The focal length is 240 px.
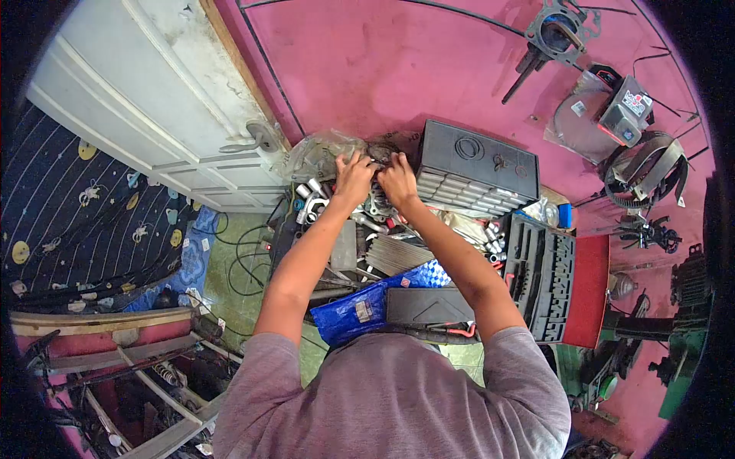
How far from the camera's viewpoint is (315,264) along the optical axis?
40.4cm

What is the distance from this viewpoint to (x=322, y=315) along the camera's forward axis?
1.777 ft

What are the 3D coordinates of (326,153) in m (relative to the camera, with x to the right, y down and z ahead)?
(-0.099, -0.221, 0.654)

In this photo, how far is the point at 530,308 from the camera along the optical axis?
556 mm

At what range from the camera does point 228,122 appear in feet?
1.583

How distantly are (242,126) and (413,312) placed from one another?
63.5 cm

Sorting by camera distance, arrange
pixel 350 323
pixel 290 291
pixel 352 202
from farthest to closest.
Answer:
pixel 350 323, pixel 352 202, pixel 290 291

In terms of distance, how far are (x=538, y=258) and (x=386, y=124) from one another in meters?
0.613

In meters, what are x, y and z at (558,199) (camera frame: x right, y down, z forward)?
(0.675, -0.105, 0.595)

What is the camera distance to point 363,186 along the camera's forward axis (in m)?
0.515

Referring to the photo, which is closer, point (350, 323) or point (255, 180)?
point (350, 323)

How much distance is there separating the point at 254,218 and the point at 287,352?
137.4 cm

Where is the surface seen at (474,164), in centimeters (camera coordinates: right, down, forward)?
(24.2, -14.1, 44.8)

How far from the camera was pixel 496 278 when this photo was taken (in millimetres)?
320

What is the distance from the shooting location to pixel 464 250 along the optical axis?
37.8 cm

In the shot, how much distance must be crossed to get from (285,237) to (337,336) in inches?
11.77

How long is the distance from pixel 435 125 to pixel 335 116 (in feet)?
0.916

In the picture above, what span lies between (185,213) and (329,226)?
153.3cm

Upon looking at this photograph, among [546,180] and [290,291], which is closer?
[290,291]

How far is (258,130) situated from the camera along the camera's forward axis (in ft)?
1.654

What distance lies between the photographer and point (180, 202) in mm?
1257

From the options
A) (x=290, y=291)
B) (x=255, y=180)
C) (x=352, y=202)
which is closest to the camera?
(x=290, y=291)
